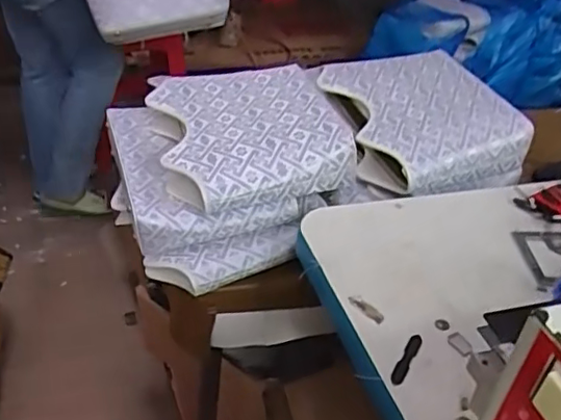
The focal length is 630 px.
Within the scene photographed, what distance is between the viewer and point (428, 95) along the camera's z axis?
1022 millimetres

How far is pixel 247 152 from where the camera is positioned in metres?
0.88

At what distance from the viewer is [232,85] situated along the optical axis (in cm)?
102.8

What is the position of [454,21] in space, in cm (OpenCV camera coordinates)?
(68.4, -74.3, 251.1)

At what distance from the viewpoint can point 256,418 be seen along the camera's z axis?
3.668ft

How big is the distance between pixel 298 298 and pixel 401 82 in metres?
0.41

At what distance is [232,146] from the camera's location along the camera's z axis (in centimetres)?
89.4

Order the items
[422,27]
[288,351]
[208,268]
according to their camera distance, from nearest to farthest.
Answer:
[208,268]
[288,351]
[422,27]

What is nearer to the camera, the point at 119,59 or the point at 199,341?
the point at 199,341

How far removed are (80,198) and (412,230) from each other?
4.371ft

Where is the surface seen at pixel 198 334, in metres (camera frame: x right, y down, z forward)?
(-0.119, 0.180, 0.894)

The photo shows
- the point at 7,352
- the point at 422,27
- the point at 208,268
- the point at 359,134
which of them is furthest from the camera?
the point at 422,27

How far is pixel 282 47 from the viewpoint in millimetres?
2850

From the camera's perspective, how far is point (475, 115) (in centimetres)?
98.9

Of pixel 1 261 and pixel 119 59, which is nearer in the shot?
pixel 1 261

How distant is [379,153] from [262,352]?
483 mm

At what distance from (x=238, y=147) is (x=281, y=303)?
231mm

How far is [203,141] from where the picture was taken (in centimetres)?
90.7

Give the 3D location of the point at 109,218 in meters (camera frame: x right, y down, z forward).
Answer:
(-0.528, 0.027, 1.918)

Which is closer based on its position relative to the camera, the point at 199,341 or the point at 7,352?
the point at 199,341

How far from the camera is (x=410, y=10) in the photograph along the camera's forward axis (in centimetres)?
253.2

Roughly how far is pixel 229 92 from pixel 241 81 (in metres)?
0.04

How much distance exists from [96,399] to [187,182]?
2.660 feet
